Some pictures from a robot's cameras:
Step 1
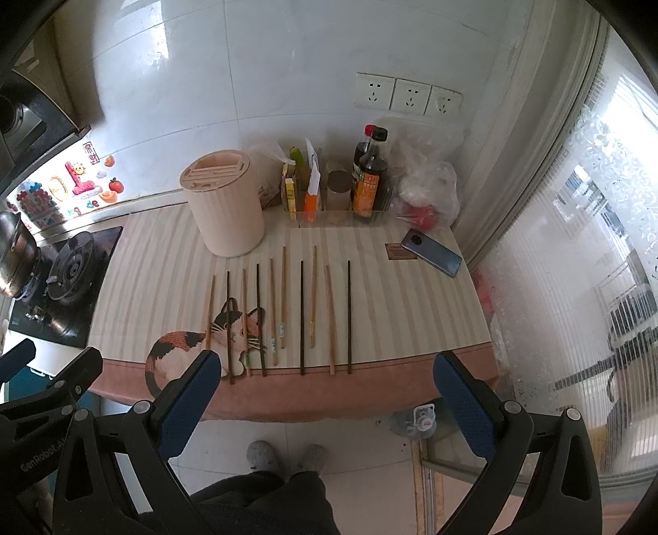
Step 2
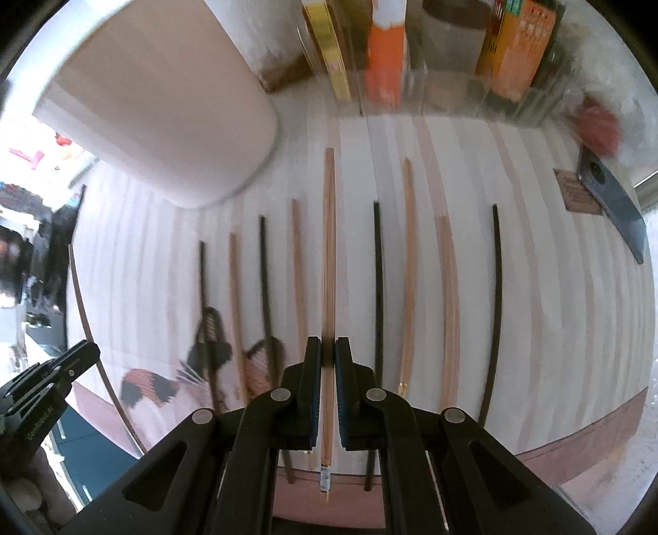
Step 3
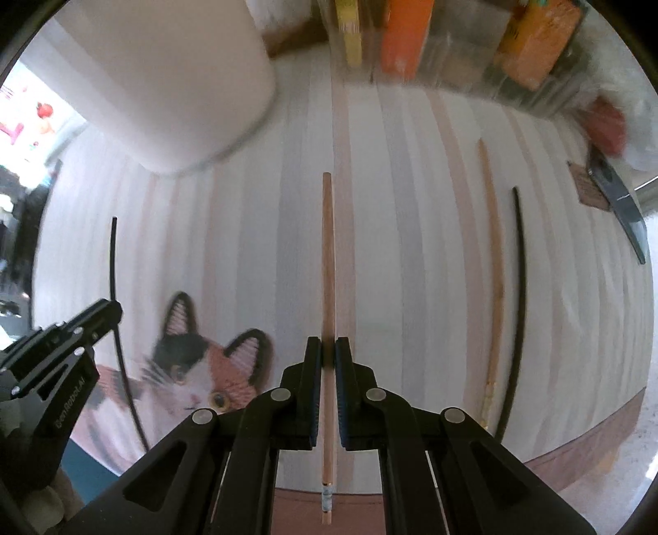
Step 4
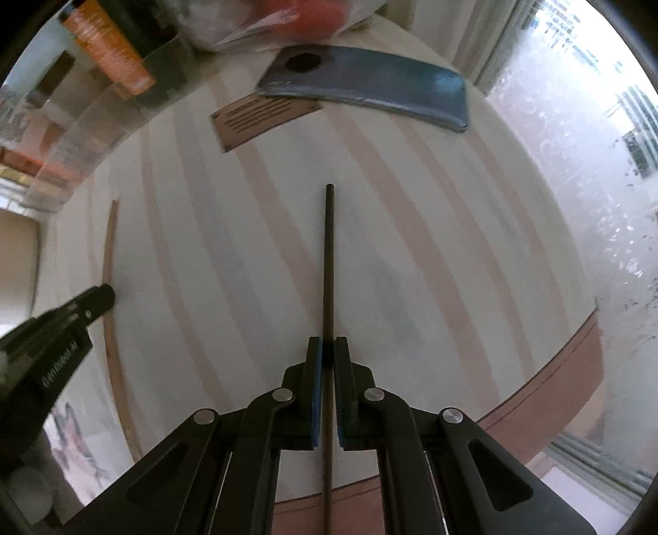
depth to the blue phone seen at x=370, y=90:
0.14 metres.
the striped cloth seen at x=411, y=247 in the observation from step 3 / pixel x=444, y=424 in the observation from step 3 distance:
0.12 metres.
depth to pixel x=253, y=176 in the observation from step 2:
0.16 metres.
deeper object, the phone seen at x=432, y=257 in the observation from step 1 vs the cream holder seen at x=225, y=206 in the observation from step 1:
The phone.
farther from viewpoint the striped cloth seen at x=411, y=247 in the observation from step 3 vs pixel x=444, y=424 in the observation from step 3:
The striped cloth seen at x=411, y=247 in the observation from step 3.
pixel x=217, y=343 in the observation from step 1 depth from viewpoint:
0.40 metres.
